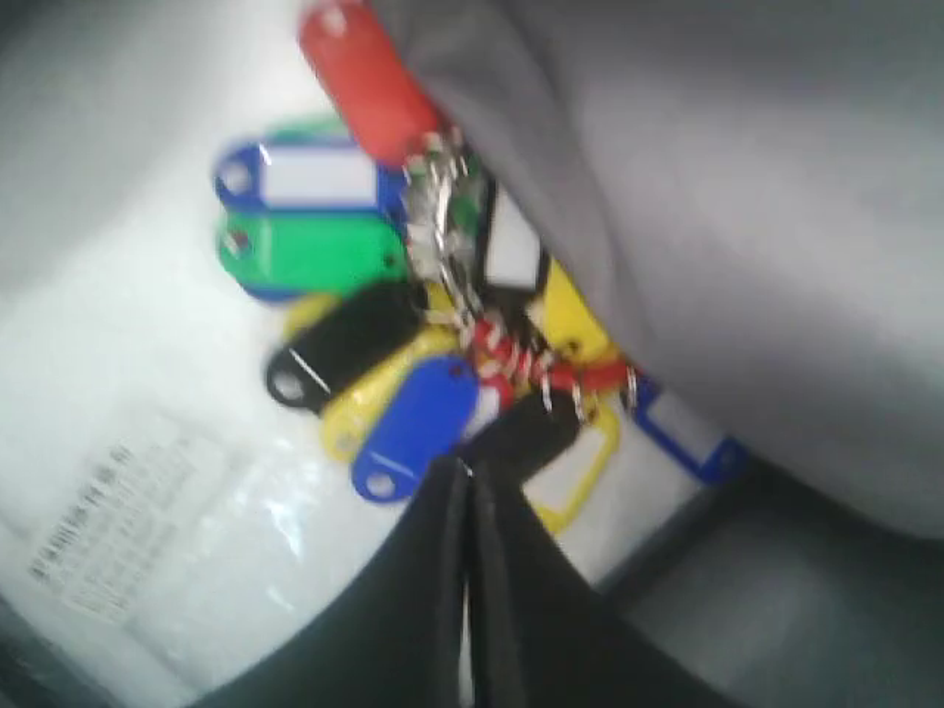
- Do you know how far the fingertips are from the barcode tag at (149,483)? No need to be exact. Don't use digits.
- Eleven centimetres.
